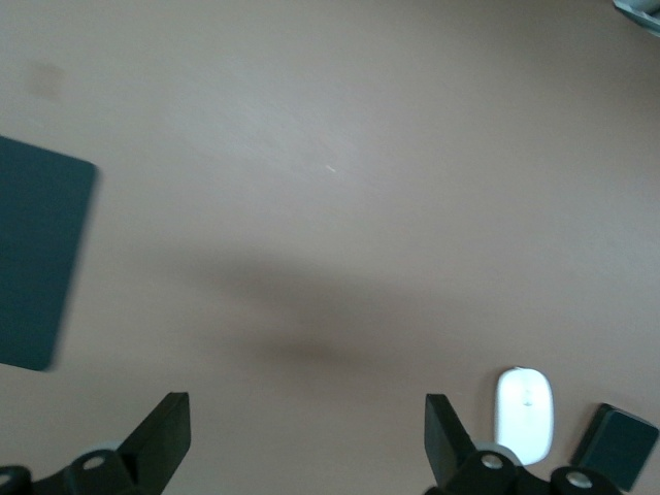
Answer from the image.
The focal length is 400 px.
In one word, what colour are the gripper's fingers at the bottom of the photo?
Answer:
Black
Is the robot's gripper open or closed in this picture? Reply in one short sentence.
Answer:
The gripper is open.
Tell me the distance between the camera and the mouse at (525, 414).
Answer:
42 cm
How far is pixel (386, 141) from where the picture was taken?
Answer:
39 cm
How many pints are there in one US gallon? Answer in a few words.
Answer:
Eight pints
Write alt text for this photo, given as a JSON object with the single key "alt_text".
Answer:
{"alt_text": "View past two black gripper fingers onto a pale surface, with a white computer mouse and a dark rounded rectangular object at lower right and a larger dark flat object at left."}
